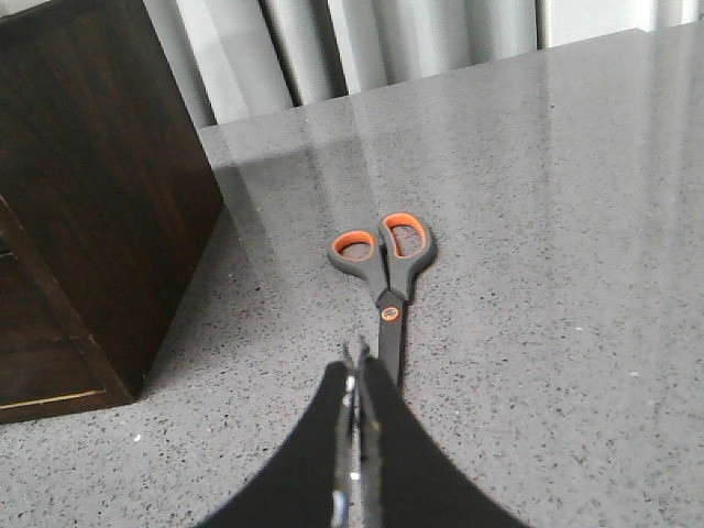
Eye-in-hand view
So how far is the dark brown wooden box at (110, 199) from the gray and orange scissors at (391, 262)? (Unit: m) approximately 0.182 m
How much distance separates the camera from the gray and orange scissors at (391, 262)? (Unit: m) approximately 0.370 m
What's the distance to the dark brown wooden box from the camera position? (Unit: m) approximately 0.326 m
